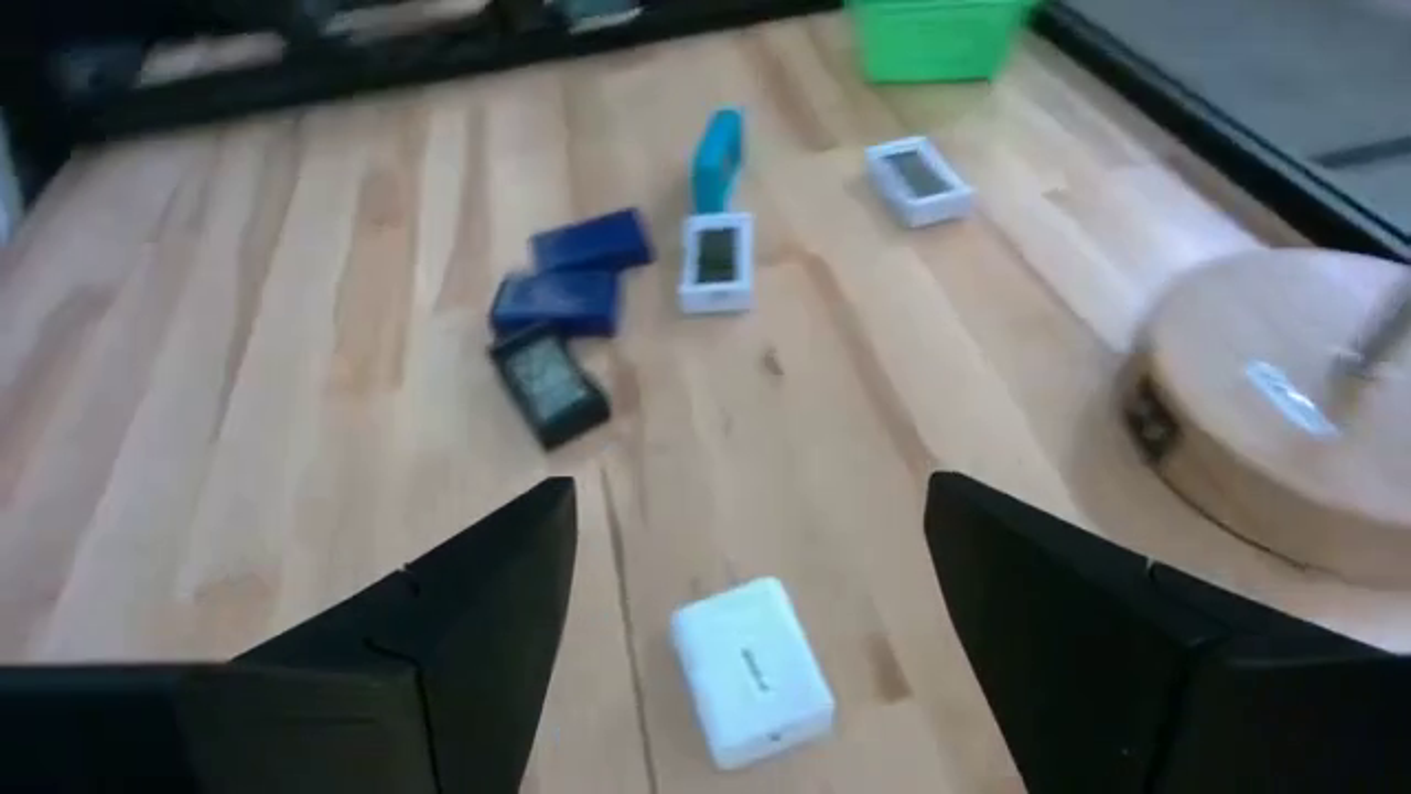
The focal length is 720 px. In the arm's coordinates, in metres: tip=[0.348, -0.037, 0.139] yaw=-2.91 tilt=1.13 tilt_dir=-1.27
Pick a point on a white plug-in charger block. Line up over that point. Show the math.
White plug-in charger block: at (761, 693)
Where the gripper would land: below the image
Gap right in the image ≈ -0.010 m
Gap up in the image ≈ 0.020 m
Image right, in the arm's axes = (cos(yaw), sin(yaw)) = (cos(-2.91), sin(-2.91)) = (-0.973, -0.230)
Image up, in the arm's axes = (-sin(yaw), cos(yaw)) = (0.230, -0.973)
Move = gap right * image right + gap up * image up = -0.010 * (-0.973, -0.230) + 0.020 * (0.230, -0.973) = (0.014, -0.017) m
Goal = tip + move = (0.348, -0.037) + (0.014, -0.017) = (0.362, -0.054) m
Distance to move = sqrt(0.014^2 + (-0.017)^2) = 0.022 m
Lined up before moving (within 0.02 m)? 0.022 >= 0.02, so no
